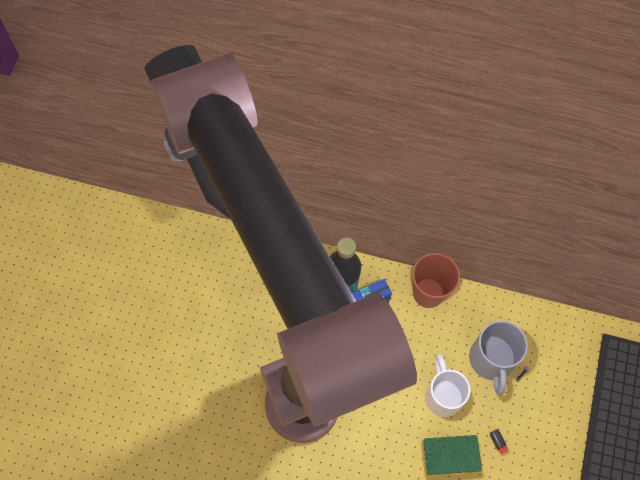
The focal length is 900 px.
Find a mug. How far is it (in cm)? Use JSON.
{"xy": [446, 390], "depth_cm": 160.3}
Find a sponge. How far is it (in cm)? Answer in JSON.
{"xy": [451, 455], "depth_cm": 153.3}
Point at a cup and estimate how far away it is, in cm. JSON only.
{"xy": [434, 279], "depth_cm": 167.5}
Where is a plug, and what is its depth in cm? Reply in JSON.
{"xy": [498, 441], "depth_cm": 156.0}
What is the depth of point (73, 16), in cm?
282.0
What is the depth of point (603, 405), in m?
1.587
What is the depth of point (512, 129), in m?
2.712
